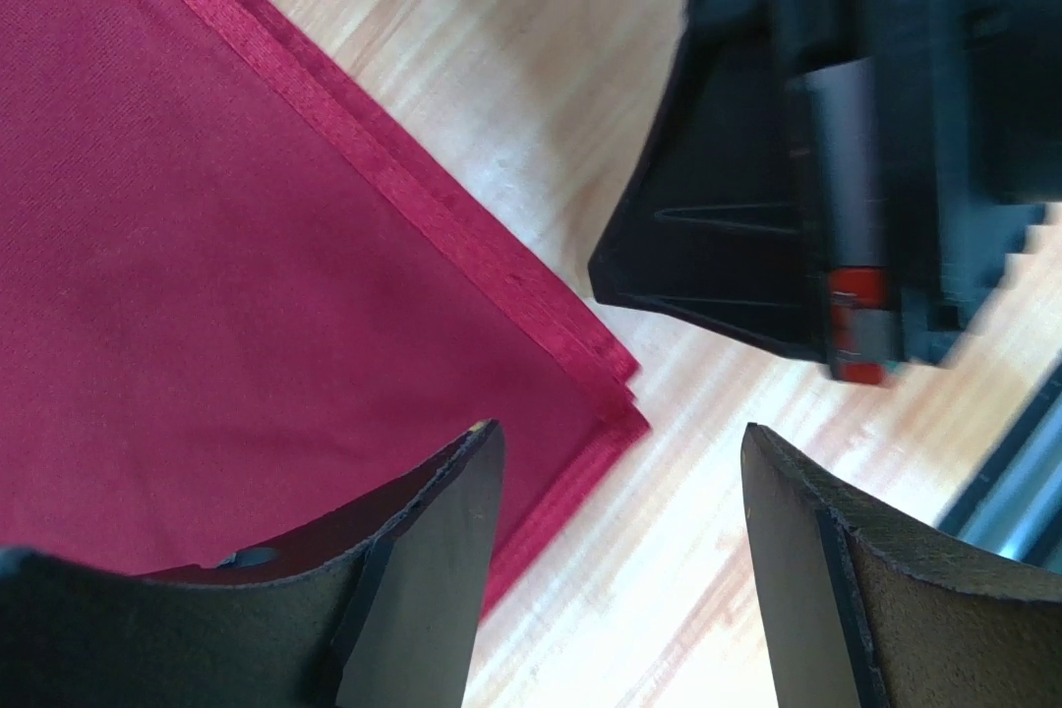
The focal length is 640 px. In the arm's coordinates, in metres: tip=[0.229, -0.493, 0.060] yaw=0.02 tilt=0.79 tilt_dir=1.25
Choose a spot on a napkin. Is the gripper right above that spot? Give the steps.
Napkin: at (209, 265)
Spot straight below the gripper: (576, 404)
Gap right in the image: about -0.091 m
Gap up in the image: about 0.040 m
Image right, in the arm's axes = (cos(yaw), sin(yaw)) = (cos(0.02), sin(0.02)) = (1.000, 0.020)
Image up, in the arm's axes = (-sin(yaw), cos(yaw)) = (-0.020, 1.000)
Move = gap right * image right + gap up * image up = -0.091 * (1.000, 0.020) + 0.040 * (-0.020, 1.000) = (-0.092, 0.038) m
Target = tip + move = (0.229, -0.493) + (-0.092, 0.038) = (0.137, -0.455) m
Length of the move = sqrt((-0.092)^2 + 0.038^2) = 0.100 m
Lined up (within 0.02 m)? 0.100 >= 0.02, so no
